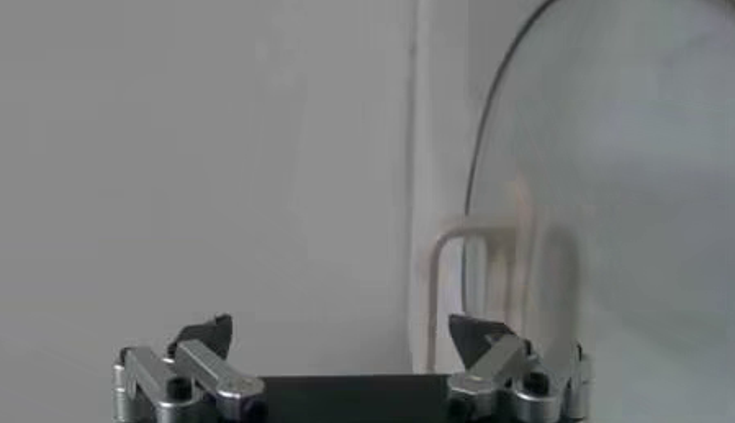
### Say how far pixel [583, 194] is from pixel [608, 392]. In m, please. Reply in plain English.
It comes to 0.082 meters.

### 0.7 meters: is pixel [527, 135] farther than that from the camera?
no

### Need the camera-distance difference: pixel [279, 182] minus pixel [608, 392]. In m, please. Reply in plain English.
My estimate is 0.363 meters.

### closer one? pixel [632, 245] / pixel [583, 194]
Reply in plain English.
Pretty sure it's pixel [632, 245].

### Who is nearer to the camera, pixel [573, 241] or pixel [87, 404]? Reply in plain English.
I'd say pixel [573, 241].

